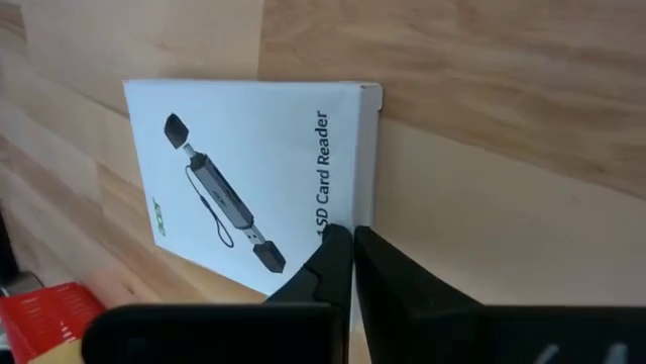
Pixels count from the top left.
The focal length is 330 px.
### Depth check: is the point at (121, 286) in front of the point at (93, 31) from the camera's point of view? Yes or no?
no

### Estimate the camera's range to the point at (253, 185).
11.9 centimeters

### What's the camera depth reading for the point at (558, 179)?
7.9 centimeters

### Please report the distance between the lens and the point at (60, 23).
18.3 centimeters

### For the point at (594, 267) and the point at (209, 104), which is farther from the camera?
the point at (209, 104)

### how far is it the point at (121, 286) to the point at (558, 179)
28.7 centimeters

